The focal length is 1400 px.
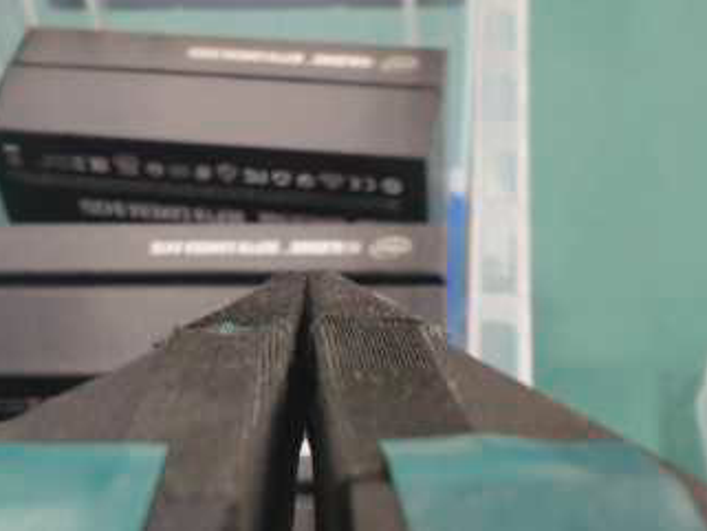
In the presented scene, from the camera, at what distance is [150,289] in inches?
14.78

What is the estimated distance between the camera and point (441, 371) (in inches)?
4.43

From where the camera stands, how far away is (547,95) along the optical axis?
605 millimetres

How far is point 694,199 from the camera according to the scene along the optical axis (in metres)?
0.56

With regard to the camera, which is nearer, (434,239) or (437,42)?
(434,239)

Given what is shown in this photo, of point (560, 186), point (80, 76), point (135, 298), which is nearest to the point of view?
point (135, 298)

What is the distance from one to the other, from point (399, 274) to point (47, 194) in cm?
13.0

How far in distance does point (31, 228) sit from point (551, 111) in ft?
0.90

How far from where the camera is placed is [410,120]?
0.42 m

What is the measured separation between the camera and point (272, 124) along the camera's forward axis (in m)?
0.42

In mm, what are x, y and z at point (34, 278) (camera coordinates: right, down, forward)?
(-88, 4, 382)

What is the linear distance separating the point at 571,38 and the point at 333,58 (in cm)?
22.0

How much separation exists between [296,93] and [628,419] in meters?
0.16

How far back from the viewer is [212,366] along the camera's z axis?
11.3 centimetres

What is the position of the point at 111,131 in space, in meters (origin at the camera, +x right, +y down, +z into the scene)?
(-0.073, -0.041, 0.422)

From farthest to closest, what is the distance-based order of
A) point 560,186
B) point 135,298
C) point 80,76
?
point 560,186, point 80,76, point 135,298

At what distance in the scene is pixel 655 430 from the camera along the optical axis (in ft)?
1.58

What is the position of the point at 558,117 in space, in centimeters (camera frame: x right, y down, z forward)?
(8.6, -6.2, 59.5)

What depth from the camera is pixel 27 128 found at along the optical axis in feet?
1.39

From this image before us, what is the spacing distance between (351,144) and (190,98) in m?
0.06

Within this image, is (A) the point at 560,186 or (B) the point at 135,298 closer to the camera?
(B) the point at 135,298

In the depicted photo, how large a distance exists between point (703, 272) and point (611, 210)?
46 millimetres

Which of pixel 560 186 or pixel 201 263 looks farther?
pixel 560 186
